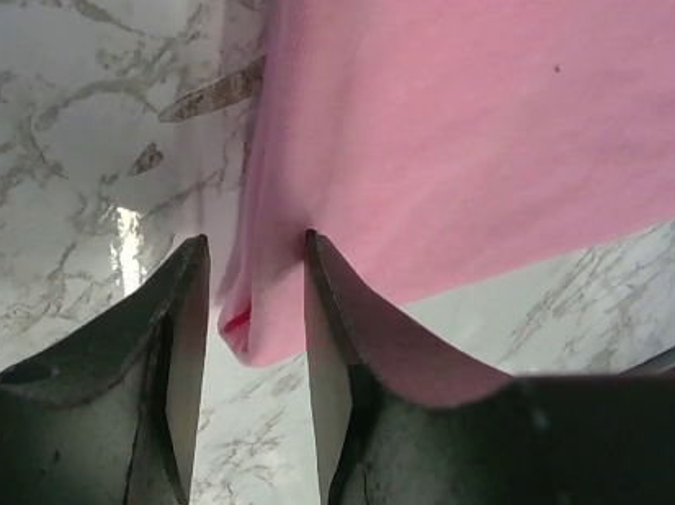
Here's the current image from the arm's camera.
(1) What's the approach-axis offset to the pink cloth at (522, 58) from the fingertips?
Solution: 4.2 cm
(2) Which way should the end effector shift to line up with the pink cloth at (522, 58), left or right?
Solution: right
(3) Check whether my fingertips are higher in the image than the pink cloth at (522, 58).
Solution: no
